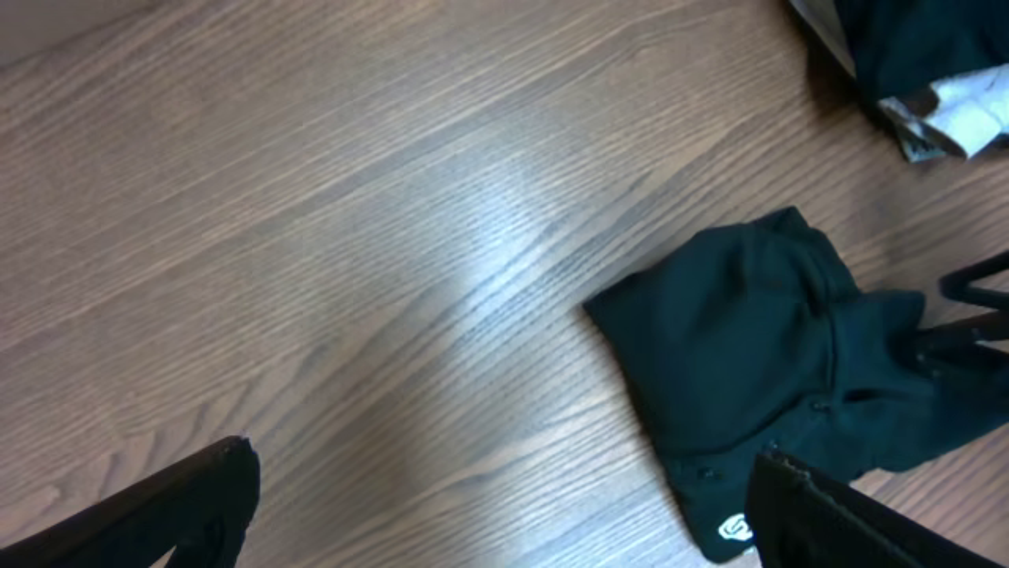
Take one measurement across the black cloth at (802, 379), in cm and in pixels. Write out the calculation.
Physical size ≈ 19.2 cm
Endpoints: (727, 228), (851, 478)
Apparent size = √((851 − 727)² + (478 − 228)²) = 279 px
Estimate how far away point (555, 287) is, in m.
0.360
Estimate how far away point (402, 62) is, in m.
0.357
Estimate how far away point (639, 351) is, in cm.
33.0
